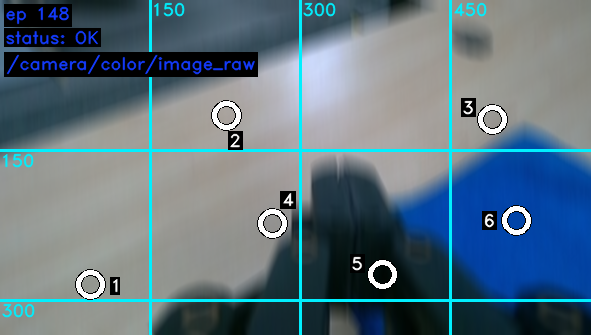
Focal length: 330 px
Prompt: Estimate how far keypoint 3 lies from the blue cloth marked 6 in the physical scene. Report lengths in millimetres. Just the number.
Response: 111

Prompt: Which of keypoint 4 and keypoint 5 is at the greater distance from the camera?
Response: keypoint 4

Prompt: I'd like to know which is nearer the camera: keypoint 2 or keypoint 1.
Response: keypoint 1

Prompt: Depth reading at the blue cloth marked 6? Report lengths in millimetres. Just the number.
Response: 222

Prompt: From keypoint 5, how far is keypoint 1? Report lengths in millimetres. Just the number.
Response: 194

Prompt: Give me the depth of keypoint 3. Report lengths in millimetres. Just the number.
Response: 295

